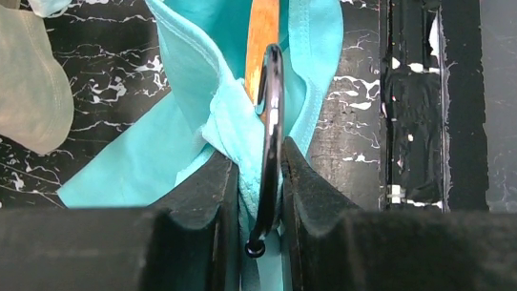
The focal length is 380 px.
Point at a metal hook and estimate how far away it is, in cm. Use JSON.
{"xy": [270, 100], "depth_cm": 12.0}
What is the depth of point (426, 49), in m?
0.476
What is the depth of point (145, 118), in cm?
42.8
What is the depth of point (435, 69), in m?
0.471
